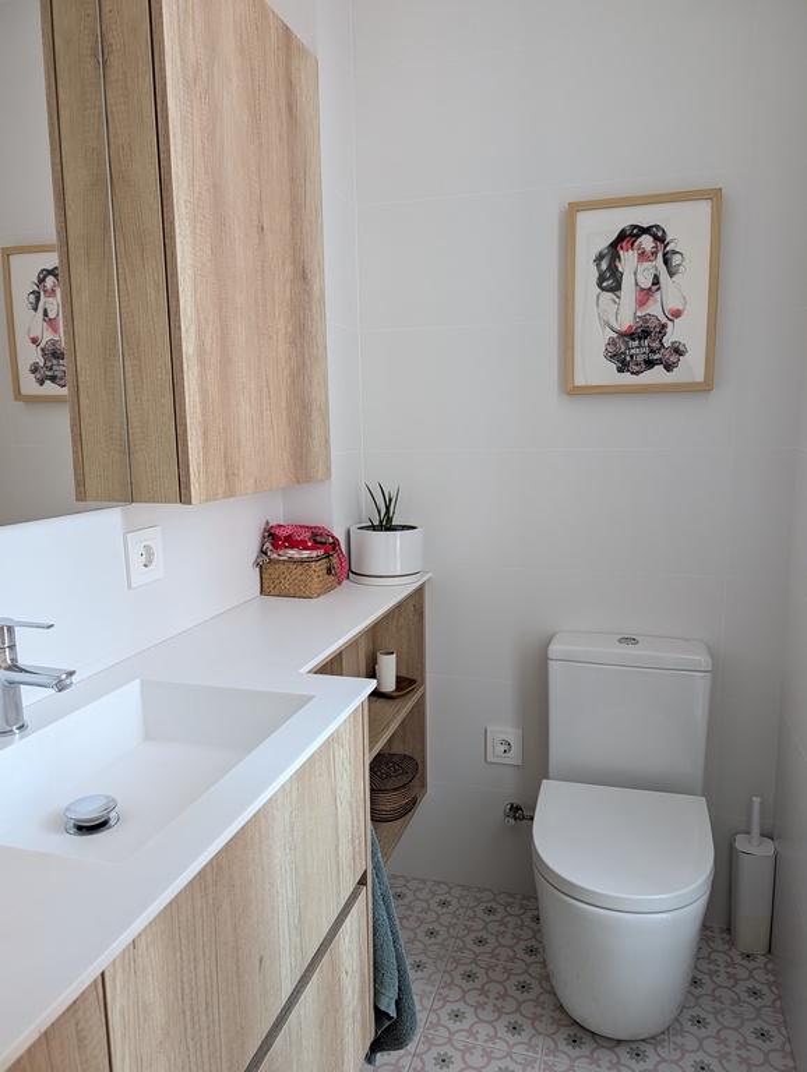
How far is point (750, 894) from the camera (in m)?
1.754
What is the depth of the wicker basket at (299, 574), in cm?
176.6
